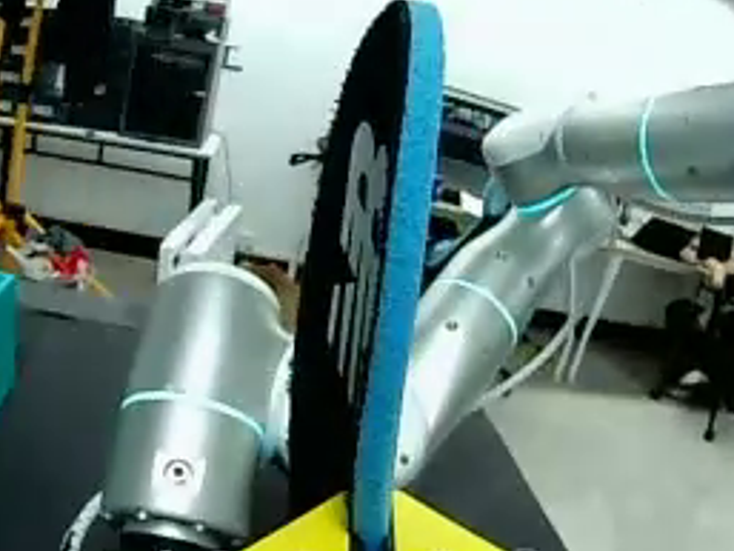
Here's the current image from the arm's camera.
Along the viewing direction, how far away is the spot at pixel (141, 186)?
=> 295.7cm
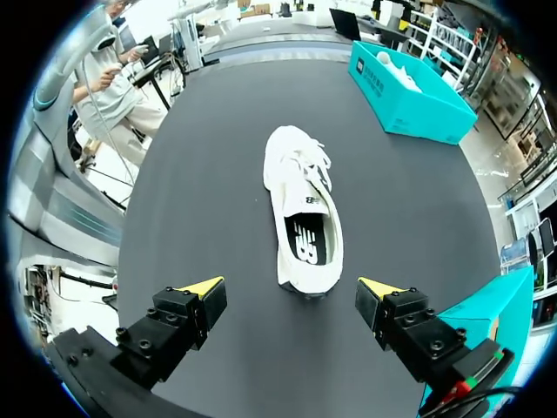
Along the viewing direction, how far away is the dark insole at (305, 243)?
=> 25.0cm
